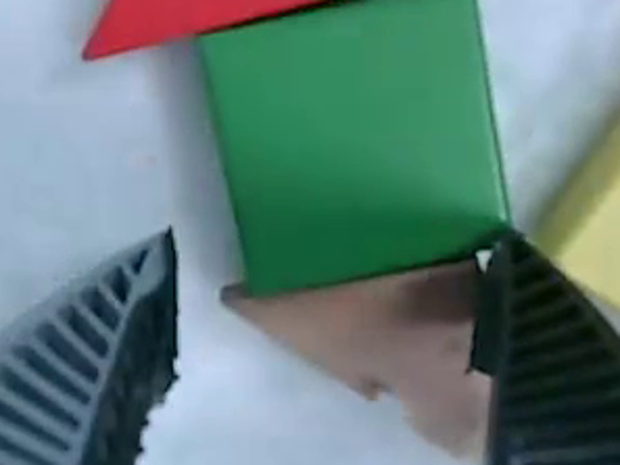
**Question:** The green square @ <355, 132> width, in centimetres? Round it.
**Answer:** It measures about 3 cm.

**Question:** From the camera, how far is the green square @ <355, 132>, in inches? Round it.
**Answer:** Its depth is about 5 in.

